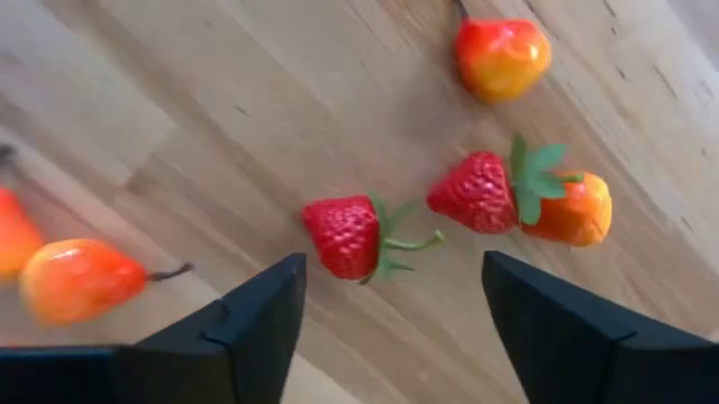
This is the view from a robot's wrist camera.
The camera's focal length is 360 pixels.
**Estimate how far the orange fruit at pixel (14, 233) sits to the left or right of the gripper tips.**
13.3 centimeters left

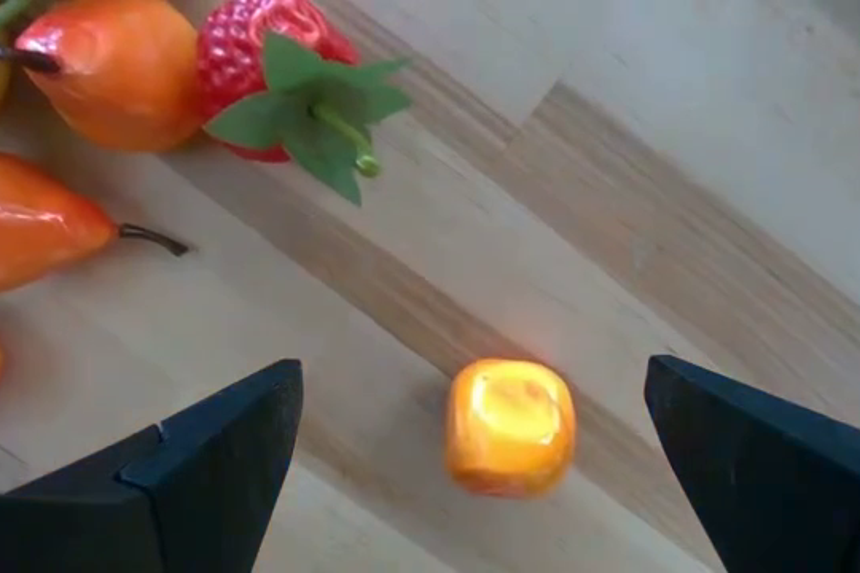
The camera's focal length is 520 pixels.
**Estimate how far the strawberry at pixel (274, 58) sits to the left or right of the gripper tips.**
3.6 centimeters left

